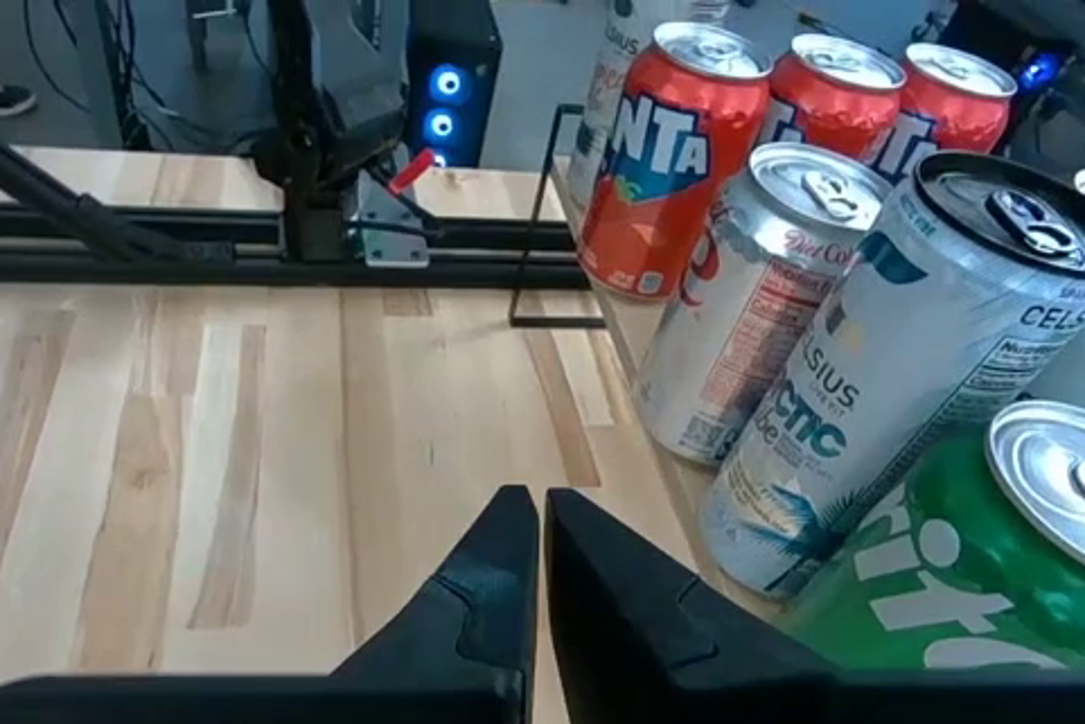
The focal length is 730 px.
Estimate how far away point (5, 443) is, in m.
0.438
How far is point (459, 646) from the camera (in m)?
0.062
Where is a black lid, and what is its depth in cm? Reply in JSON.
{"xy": [1009, 206], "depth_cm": 18.2}
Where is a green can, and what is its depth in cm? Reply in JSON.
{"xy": [1022, 562], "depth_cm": 15.7}
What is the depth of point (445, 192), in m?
0.687
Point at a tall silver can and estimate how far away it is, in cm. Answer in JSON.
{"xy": [792, 215], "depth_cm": 23.5}
